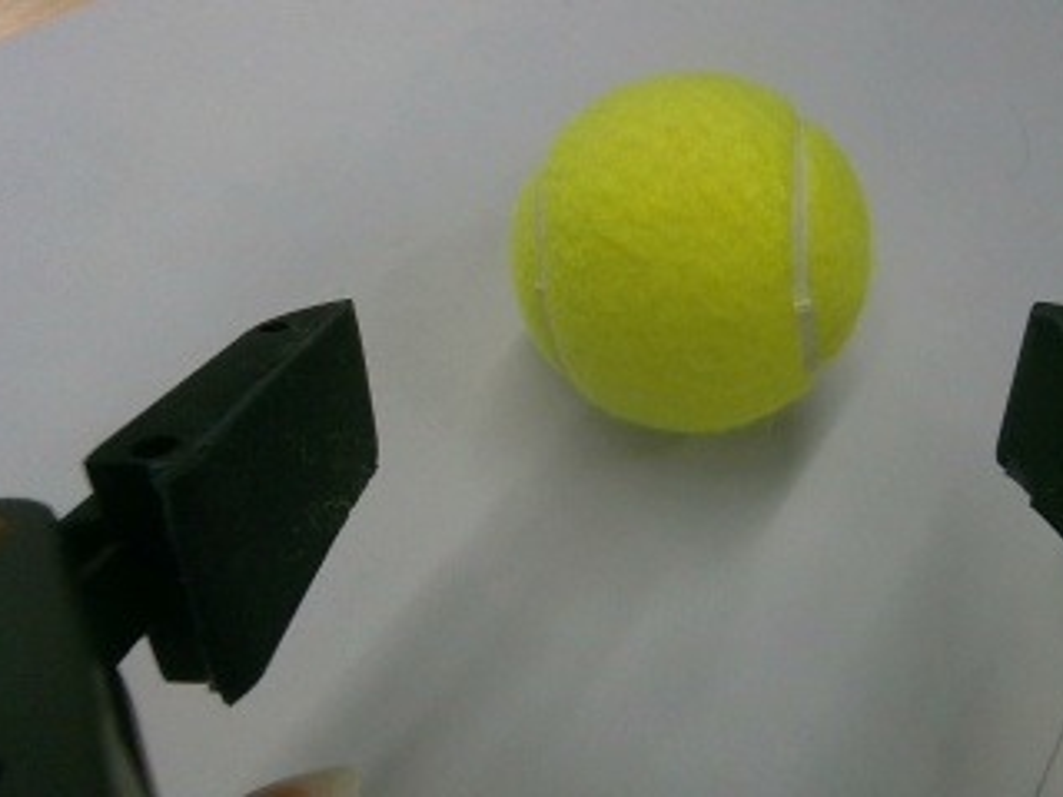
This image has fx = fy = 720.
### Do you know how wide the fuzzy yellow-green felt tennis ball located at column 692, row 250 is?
Close to 5.9 cm.

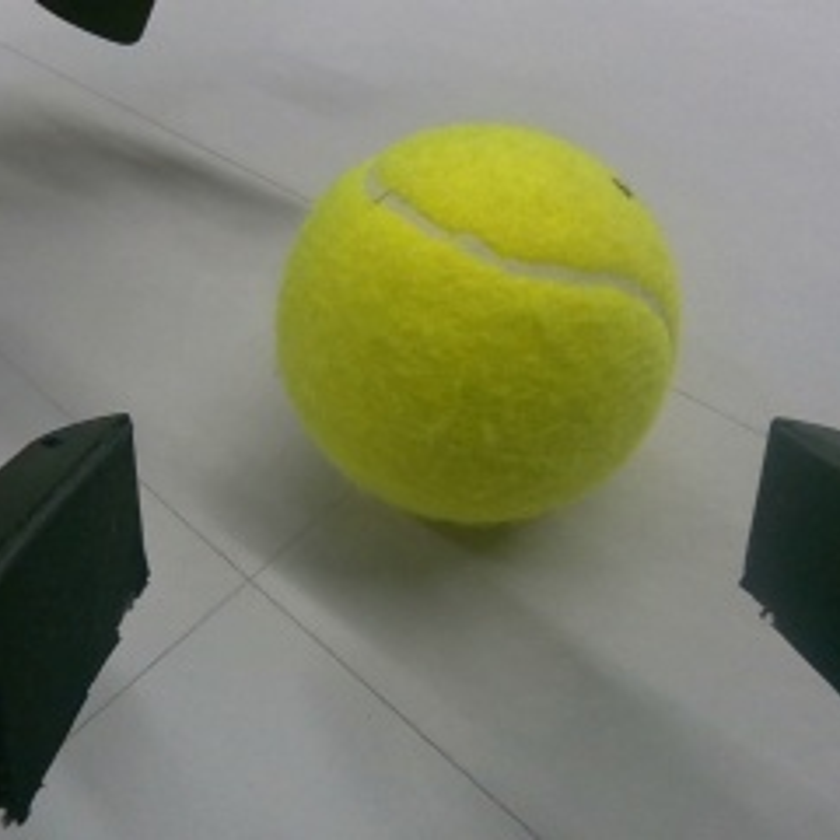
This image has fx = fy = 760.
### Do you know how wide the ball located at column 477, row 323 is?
Close to 6.1 cm.

